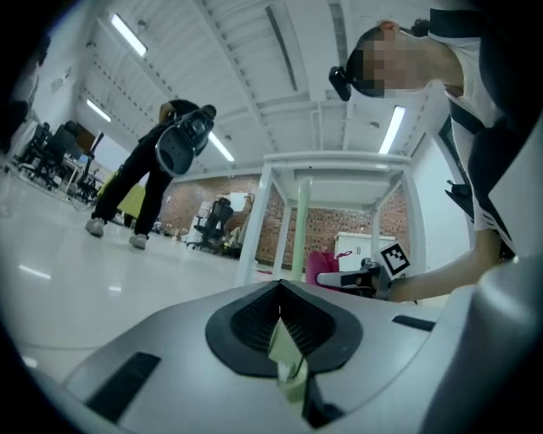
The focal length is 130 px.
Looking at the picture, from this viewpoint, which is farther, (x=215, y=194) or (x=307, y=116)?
(x=215, y=194)

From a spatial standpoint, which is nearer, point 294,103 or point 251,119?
point 294,103

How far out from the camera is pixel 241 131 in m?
2.819

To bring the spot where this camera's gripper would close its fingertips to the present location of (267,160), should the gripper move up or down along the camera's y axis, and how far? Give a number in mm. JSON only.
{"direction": "up", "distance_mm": 386}

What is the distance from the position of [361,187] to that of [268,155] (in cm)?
57.1

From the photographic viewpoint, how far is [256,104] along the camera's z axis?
2111 mm

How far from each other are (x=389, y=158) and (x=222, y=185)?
427.7 centimetres

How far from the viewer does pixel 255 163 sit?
386.6 cm

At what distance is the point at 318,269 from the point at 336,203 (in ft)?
2.921

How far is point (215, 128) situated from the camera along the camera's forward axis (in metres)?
2.770

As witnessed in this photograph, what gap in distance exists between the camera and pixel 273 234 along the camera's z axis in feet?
9.459

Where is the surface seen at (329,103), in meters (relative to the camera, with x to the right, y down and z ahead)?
(0.986, -2.114, 1.819)

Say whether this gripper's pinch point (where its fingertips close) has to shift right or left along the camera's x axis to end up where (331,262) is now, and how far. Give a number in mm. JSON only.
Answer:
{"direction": "right", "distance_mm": 116}

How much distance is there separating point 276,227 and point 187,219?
126.79 inches

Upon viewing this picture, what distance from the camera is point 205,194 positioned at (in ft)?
13.411

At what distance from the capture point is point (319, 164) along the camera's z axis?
0.614 metres

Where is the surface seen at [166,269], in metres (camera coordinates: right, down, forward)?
(-0.625, 0.297, 0.572)

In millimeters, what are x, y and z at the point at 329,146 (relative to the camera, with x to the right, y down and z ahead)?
(1278, -1717, 2736)

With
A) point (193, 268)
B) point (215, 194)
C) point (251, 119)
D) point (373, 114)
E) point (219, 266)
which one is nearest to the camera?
point (193, 268)

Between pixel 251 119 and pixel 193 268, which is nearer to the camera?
pixel 193 268

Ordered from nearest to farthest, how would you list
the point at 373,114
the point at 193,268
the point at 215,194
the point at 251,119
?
the point at 193,268 < the point at 373,114 < the point at 251,119 < the point at 215,194

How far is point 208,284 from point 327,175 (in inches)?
33.06

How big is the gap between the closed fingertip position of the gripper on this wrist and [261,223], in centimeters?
52.4

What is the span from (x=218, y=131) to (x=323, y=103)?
263.0cm

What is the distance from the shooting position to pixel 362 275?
0.696ft

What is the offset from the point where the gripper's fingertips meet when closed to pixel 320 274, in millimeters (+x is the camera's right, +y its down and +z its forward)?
(86, 69, 145)

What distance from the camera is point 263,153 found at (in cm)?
343.4
